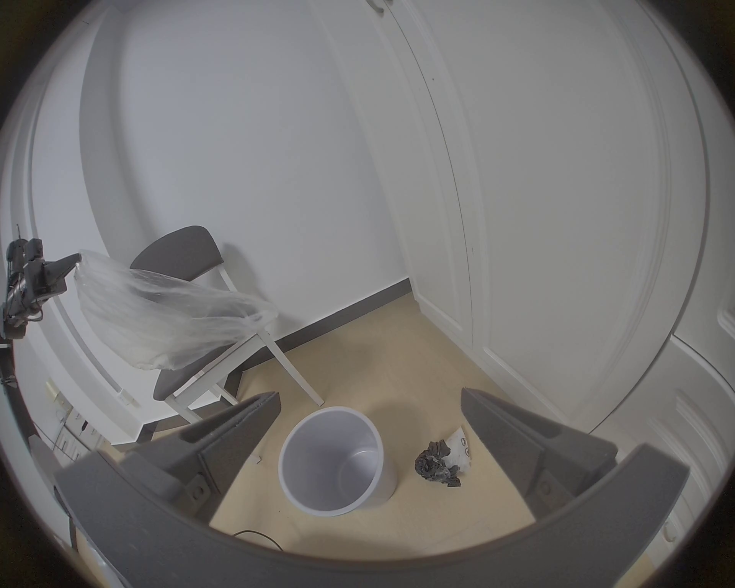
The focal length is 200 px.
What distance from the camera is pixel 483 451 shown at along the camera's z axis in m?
0.389

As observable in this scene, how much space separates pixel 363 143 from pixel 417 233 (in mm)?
547

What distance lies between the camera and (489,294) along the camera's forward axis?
404 mm

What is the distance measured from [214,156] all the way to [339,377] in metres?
1.095

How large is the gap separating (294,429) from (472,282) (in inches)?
21.39

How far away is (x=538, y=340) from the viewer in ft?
0.993

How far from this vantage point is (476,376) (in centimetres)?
58.4

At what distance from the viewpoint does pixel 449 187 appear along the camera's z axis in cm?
36.7

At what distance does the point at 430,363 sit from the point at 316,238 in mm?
724

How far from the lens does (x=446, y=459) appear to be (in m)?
0.360

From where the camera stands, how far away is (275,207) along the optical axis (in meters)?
0.774

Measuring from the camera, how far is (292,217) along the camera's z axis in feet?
2.670

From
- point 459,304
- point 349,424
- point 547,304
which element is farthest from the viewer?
point 459,304

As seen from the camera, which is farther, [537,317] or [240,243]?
[240,243]

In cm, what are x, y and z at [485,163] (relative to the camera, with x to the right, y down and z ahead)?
(19.2, -21.4, 25.7)

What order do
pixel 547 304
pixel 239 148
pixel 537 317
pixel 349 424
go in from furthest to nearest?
1. pixel 239 148
2. pixel 349 424
3. pixel 537 317
4. pixel 547 304

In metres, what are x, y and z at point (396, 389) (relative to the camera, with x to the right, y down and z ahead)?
(0.099, 0.338, 0.657)

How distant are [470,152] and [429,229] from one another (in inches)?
10.33

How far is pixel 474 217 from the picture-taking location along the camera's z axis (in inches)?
13.70

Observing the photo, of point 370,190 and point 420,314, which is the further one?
point 420,314

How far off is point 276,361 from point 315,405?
0.432 metres

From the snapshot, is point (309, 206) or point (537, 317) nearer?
point (537, 317)

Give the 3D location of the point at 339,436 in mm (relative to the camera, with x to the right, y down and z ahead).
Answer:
(-74, 370, 445)
